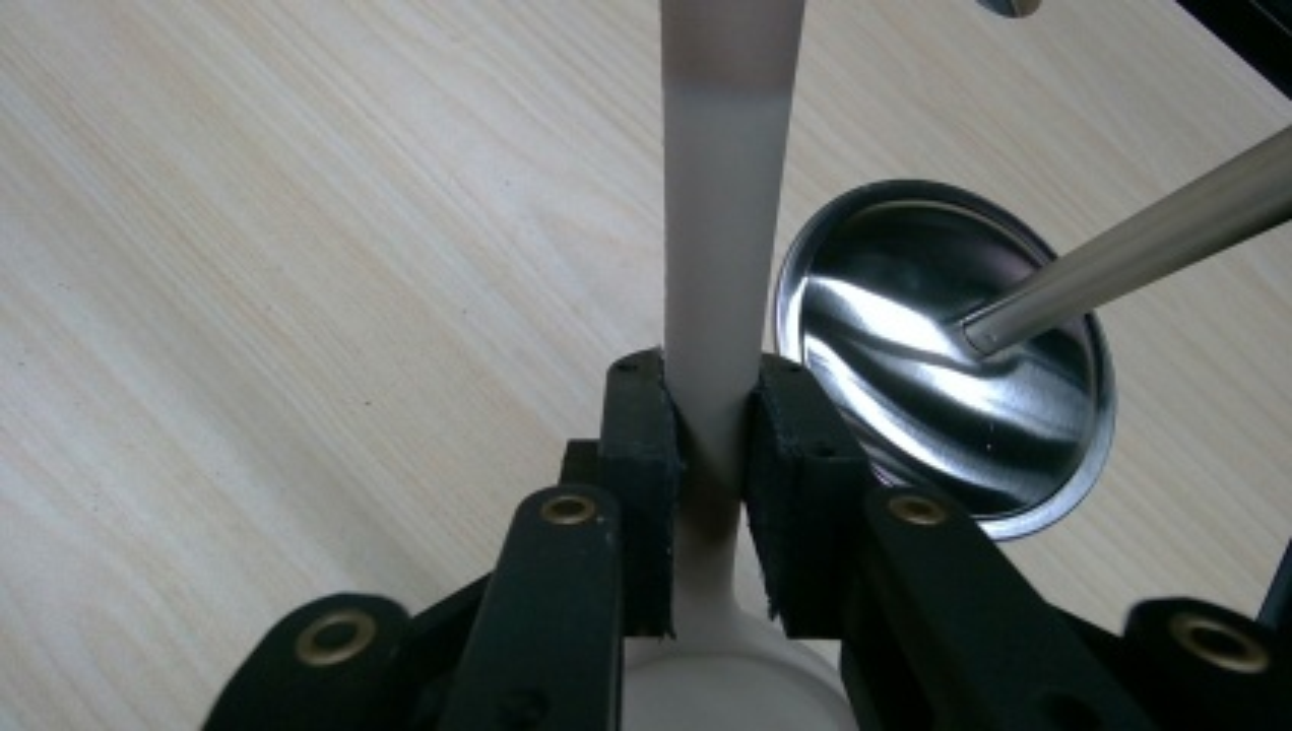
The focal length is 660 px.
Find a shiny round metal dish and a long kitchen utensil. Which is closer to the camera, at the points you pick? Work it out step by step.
Shiny round metal dish: at (918, 379), depth ≈ 24.9 cm
Long kitchen utensil: at (726, 229), depth ≈ 7.5 cm
Compare the depths: 7.5 < 24.9
Closer to the camera: long kitchen utensil
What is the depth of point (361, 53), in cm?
24.7
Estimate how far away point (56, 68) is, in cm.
22.2
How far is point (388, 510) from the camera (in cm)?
20.2
